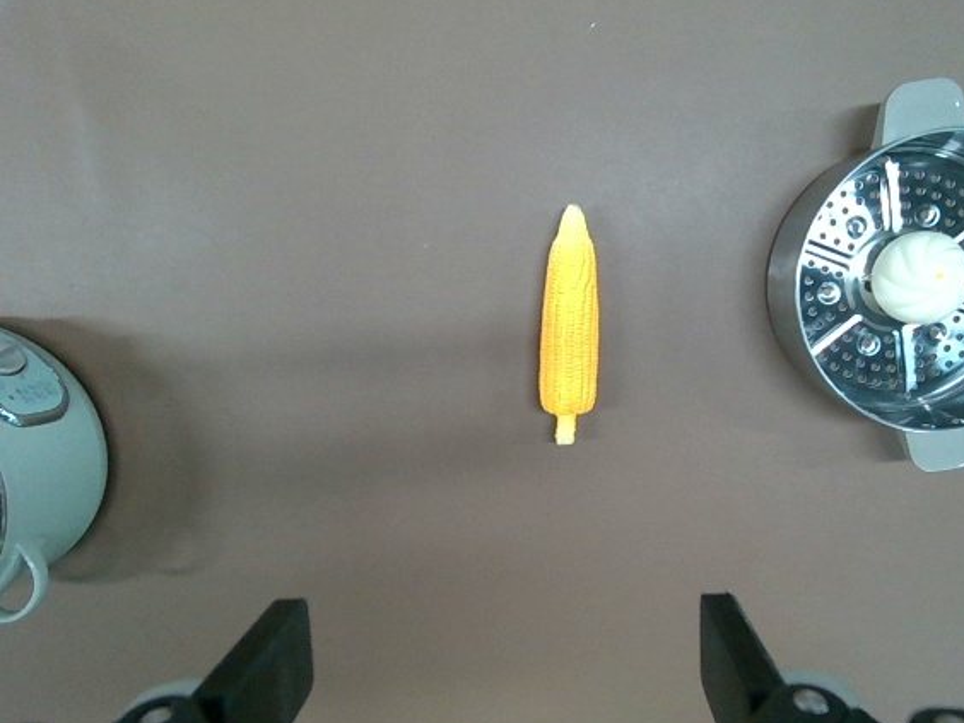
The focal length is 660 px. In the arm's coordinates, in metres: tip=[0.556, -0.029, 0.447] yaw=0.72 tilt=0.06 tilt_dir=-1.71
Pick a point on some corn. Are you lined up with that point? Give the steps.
Corn: pixel (568, 332)
Going straight down, the gripper lands at: (556, 360)
Offset right in the picture: about 0.010 m
Offset up in the picture: about 0.024 m
Picture right, in the arm's axes = (cos(yaw), sin(yaw)) = (cos(0.72), sin(0.72)) = (0.752, 0.659)
Picture up, in the arm's axes = (-sin(yaw), cos(yaw)) = (-0.659, 0.752)
Move = offset right * picture right + offset up * picture up = 0.010 * (0.752, 0.659) + 0.024 * (-0.659, 0.752) = (-0.008, 0.025) m
New position = tip + move = (0.556, -0.029) + (-0.008, 0.025) = (0.548, -0.004) m
Distance to move = sqrt((-0.008)^2 + 0.025^2) = 0.026 m
Lined up (within 0.02 m)? 0.026 >= 0.02, so no
